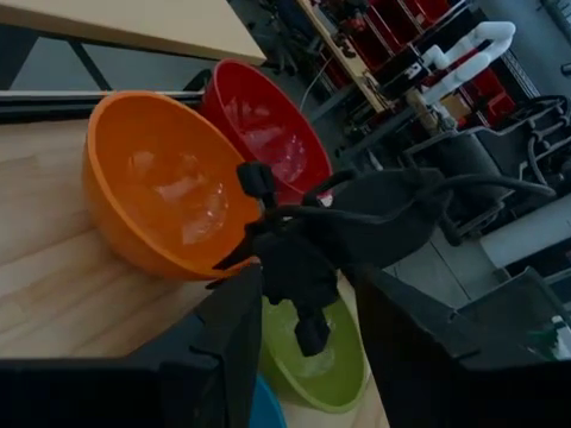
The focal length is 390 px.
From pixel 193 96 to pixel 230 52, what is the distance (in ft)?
0.723

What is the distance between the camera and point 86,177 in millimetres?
317

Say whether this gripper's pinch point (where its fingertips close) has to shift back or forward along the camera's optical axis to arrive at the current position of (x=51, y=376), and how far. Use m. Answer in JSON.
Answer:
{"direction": "back", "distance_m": 0.075}

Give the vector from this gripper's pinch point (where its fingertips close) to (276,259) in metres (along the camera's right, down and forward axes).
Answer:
(-0.016, 0.016, 0.192)

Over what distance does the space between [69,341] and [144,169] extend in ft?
0.670

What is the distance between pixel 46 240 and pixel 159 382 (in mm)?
367

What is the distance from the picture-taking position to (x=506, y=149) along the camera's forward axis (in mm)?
337

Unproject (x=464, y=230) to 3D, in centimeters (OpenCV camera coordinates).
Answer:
(13.9, 1.2, 29.9)

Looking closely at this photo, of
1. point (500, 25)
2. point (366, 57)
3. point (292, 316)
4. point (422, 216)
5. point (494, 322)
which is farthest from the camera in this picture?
point (366, 57)

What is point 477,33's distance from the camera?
221.5cm

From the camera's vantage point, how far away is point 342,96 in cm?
299.8

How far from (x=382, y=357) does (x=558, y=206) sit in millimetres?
5753

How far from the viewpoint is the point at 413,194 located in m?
0.252

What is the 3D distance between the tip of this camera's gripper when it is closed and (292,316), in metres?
0.422

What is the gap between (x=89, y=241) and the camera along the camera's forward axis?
0.372 metres

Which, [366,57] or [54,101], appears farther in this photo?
[366,57]

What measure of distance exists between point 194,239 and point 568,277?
5.676m

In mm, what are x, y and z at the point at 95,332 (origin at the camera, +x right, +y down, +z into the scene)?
(-165, 103, 330)

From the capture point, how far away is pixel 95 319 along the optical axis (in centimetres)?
33.7

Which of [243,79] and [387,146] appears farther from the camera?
[387,146]

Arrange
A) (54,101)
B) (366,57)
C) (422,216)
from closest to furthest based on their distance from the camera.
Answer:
(422,216)
(54,101)
(366,57)

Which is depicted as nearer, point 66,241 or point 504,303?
point 66,241

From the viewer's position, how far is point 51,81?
155.2cm

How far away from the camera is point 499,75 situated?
376.1 centimetres

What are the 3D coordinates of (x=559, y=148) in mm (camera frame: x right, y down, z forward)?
(290, -70, 407)

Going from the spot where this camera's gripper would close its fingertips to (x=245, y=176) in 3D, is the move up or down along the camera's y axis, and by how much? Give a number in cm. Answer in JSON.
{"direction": "up", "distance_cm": 5.3}

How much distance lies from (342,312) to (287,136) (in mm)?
328
